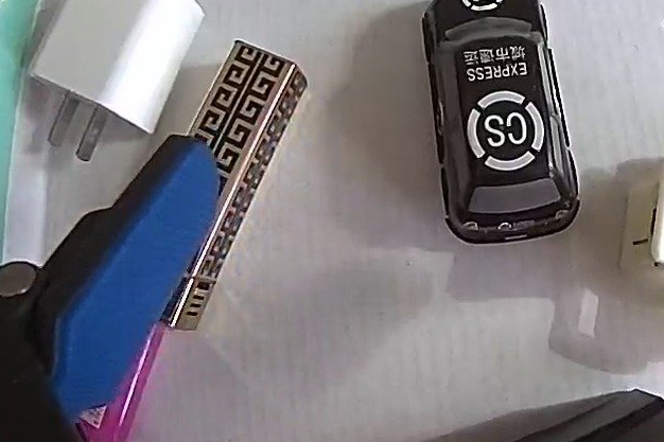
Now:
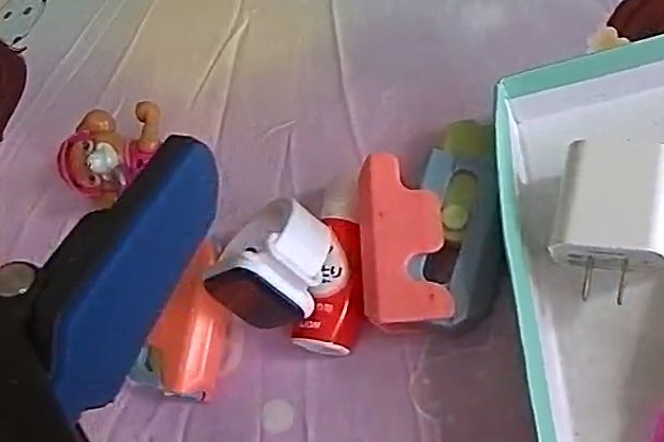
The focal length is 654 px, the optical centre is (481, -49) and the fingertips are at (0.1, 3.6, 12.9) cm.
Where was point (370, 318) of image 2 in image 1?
out of view
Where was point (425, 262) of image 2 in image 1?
out of view
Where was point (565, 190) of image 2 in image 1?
[57, 11]
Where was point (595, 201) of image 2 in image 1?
[71, 29]
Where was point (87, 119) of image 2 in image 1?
out of view
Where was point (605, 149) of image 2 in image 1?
out of view
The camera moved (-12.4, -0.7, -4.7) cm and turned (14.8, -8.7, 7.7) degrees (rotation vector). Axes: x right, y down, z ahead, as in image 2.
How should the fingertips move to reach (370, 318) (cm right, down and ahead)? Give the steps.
Same point in image 1: out of view, so can't triangulate
Depth ≈ 19.8 cm
Right of the camera ≈ -3.8 cm
Down from the camera ≈ 12.7 cm
Offset = (right, down, depth) - fingertips = (-3.8, 12.7, 19.8) - (0.1, 3.6, 12.9) = (-3.9, 9.1, 6.9) cm
Between the fingers? no
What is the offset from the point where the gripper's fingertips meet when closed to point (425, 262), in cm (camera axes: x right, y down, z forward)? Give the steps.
Same point in image 1: out of view, so can't triangulate
Depth ≈ 21.4 cm
Right of the camera ≈ -2.0 cm
Down from the camera ≈ 11.1 cm
Offset = (right, down, depth) - fingertips = (-2.0, 11.1, 21.4) - (0.1, 3.6, 12.9) = (-2.1, 7.5, 8.5) cm
Between the fingers? no
